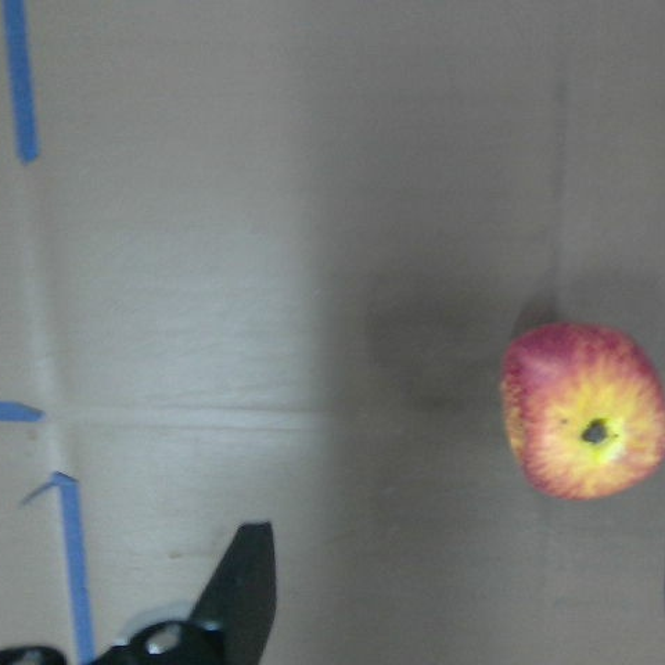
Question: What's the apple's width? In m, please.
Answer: 0.061m

